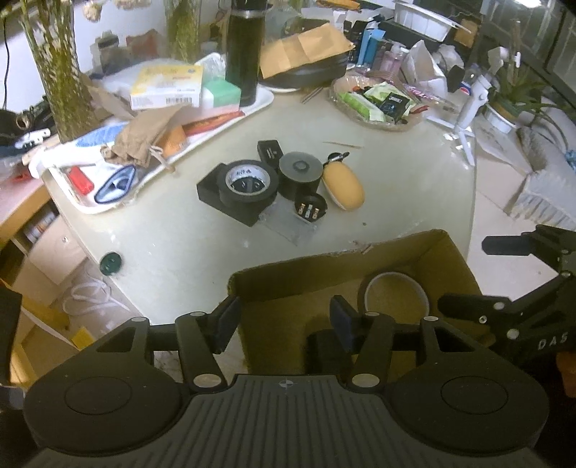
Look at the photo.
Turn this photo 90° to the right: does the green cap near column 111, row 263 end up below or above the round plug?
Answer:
Above
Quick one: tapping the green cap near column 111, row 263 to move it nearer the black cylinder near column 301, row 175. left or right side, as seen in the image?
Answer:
Left
